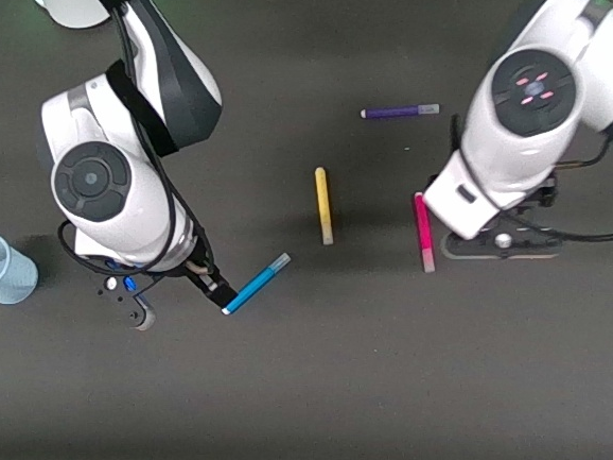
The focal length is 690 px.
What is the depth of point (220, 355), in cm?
105.0
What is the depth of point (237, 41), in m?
1.244
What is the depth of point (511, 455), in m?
0.987
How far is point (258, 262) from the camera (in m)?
1.099
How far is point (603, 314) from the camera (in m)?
1.046
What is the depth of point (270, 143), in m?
1.171
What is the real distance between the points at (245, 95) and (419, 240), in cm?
40.0
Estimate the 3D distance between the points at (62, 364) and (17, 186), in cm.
32.4
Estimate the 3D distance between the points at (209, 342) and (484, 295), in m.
0.428
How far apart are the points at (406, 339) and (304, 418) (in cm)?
19.0
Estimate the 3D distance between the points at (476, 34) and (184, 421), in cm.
80.8
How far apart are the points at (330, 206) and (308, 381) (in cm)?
28.0
